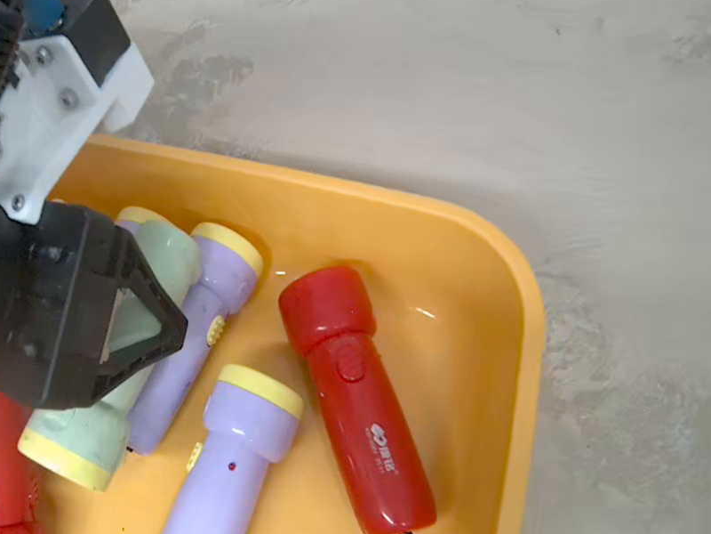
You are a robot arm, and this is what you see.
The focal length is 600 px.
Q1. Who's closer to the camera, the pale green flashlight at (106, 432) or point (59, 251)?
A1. point (59, 251)

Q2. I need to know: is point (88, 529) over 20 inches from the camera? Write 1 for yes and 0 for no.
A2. 0

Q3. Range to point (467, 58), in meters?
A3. 0.446 meters

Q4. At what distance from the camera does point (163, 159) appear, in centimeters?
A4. 32.0 centimeters

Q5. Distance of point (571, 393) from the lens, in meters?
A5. 0.351 meters

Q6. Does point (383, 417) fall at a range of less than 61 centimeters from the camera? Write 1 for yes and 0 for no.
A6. 1

